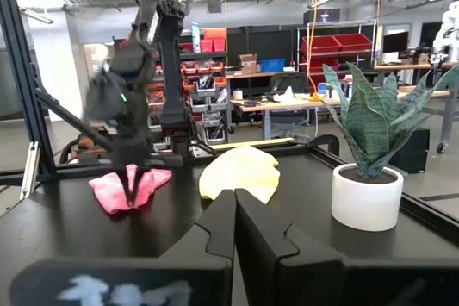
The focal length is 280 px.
What advance is still needed to bring the fingertips level with the potted plant at (379,121)?
261 mm
Sideways, where's the potted plant at (379,121) compared to the fingertips?
216 mm right
